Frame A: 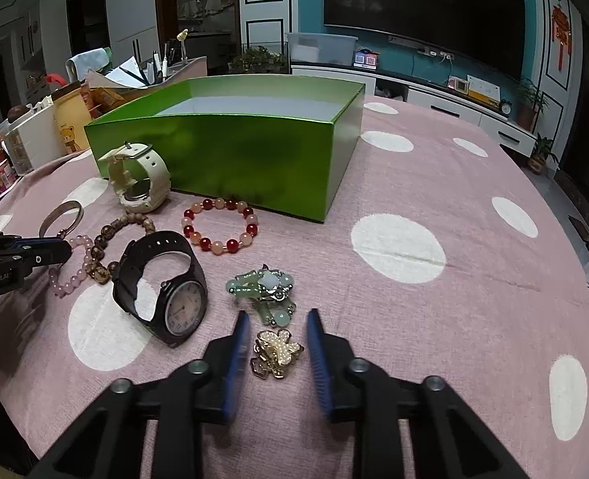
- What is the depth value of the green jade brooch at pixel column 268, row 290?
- 128 mm.
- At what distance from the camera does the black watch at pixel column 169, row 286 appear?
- 104 mm.
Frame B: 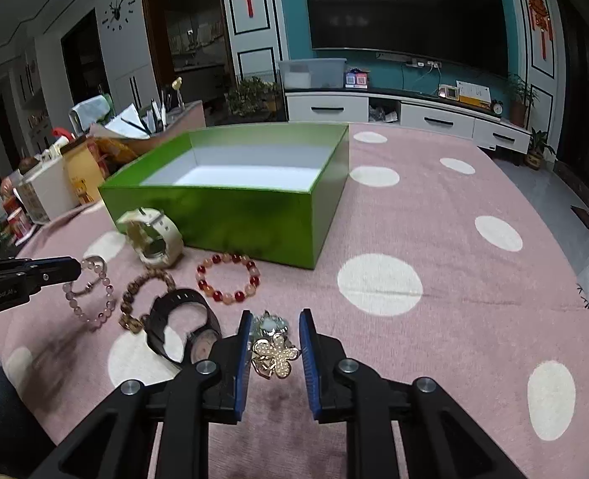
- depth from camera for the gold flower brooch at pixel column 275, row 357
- 111 mm.
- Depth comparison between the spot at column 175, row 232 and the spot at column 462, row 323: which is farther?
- The spot at column 175, row 232.
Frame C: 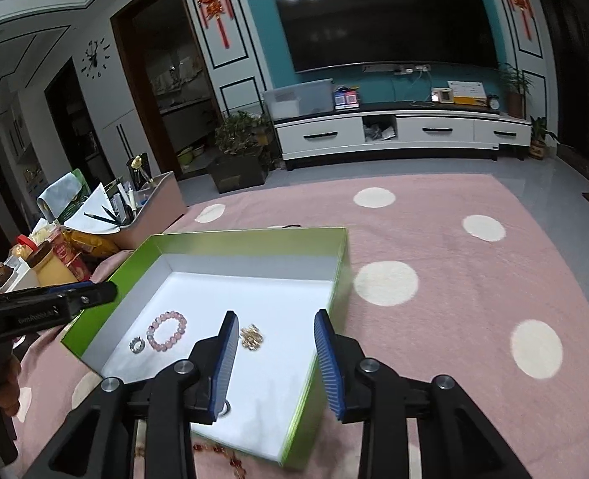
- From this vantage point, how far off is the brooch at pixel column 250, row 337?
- 241 mm.
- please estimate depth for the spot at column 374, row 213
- 387 mm.
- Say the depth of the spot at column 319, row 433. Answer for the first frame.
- 88 mm.
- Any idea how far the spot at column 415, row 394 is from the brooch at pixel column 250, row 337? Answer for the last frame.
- 200 mm.
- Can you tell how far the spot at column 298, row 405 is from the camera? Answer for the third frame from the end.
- 98 mm.
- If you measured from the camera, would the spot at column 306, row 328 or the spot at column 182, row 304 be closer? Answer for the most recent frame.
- The spot at column 306, row 328.
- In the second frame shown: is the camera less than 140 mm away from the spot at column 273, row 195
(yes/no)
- No.
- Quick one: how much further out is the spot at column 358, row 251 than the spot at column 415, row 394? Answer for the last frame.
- 257 mm.
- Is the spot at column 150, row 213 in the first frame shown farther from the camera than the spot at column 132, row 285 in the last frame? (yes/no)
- No.
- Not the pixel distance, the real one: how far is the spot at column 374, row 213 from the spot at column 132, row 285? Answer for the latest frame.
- 370 mm.
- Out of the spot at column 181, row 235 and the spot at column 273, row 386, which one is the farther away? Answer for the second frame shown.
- The spot at column 181, row 235.
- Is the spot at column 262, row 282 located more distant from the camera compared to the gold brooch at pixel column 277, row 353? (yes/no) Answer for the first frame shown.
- Yes.
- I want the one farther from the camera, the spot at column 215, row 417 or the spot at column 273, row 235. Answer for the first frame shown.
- The spot at column 273, row 235.
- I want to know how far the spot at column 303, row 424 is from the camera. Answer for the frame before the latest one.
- 121 mm.
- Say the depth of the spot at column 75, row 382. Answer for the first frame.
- 87 mm.
